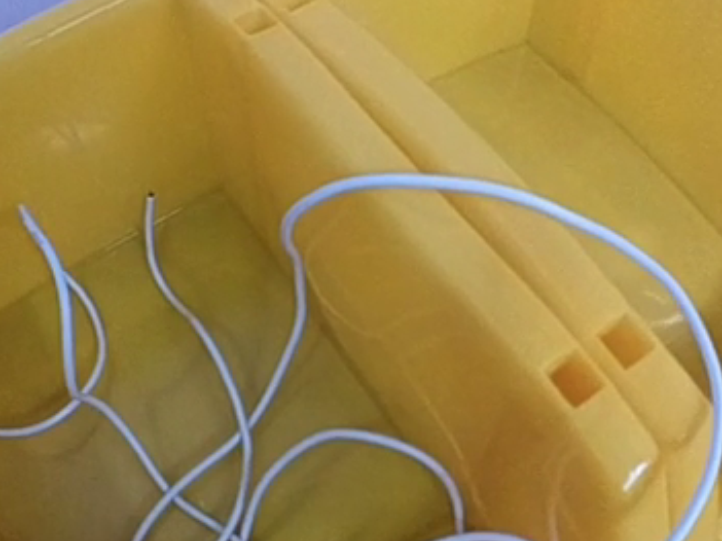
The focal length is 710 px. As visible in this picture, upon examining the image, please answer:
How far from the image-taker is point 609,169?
21.1 cm

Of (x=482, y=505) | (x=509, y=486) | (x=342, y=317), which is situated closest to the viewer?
(x=509, y=486)

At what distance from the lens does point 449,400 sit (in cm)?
12.7

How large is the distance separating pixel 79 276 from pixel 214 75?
0.239 ft

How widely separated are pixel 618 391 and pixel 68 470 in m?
0.130

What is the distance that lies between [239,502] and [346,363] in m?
0.044

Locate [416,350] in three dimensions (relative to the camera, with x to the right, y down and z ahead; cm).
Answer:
(1.0, 1.5, 12.9)

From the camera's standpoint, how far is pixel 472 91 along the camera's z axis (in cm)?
22.4

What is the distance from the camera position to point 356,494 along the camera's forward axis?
15.9 centimetres

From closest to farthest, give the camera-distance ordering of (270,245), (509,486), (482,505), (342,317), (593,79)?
(509,486) < (482,505) < (342,317) < (270,245) < (593,79)

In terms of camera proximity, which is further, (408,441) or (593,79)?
(593,79)

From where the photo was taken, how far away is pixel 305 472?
0.528 feet

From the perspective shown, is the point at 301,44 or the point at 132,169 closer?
the point at 301,44

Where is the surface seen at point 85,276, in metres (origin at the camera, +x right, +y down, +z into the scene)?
(-0.076, 0.001, 0.185)

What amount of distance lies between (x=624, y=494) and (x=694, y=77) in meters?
0.141

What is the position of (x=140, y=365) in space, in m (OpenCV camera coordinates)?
(-0.056, 0.024, 0.173)

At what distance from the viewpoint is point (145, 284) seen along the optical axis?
0.185 m

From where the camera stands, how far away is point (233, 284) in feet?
0.610

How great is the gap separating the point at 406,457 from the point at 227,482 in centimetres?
4.3

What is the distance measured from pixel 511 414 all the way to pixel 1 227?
0.419 feet

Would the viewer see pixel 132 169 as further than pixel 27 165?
Yes

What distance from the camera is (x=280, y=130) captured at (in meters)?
0.134

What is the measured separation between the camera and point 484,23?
219mm
